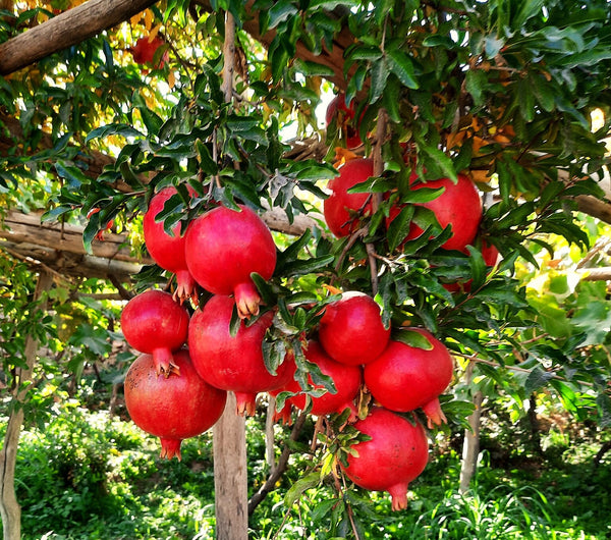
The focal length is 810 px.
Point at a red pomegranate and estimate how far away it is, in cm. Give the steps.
Position in the image: (234, 353)
Opposite edges: (198, 309), (265, 391)
Size in the image = sqrt((265 - 198)^2 + (391 - 309)^2) = 106 px
Physical size ≈ 11.0 cm
Depth = focal length * physical size / size in the image = 810 * 11.0 / 106 = 84.1 cm
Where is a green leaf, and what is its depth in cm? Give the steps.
Position in the image: (113, 130)
Opposite edges: (87, 136), (140, 131)
Size in the image = sqrt((140 - 87)^2 + (136 - 131)^2) = 53 px
Physical size ≈ 6.0 cm
Depth = focal length * physical size / size in the image = 810 * 6.0 / 53 = 91.7 cm
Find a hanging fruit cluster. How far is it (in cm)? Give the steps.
Position in the image: (246, 323)
Opposite edges: (136, 295), (439, 393)
Size in the image = sqrt((439 - 136)^2 + (393 - 295)^2) = 318 px
Physical size ≈ 34.6 cm
Depth = focal length * physical size / size in the image = 810 * 34.6 / 318 = 88.1 cm
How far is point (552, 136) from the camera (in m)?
0.97
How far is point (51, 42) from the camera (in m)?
1.10
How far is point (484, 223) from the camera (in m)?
0.96
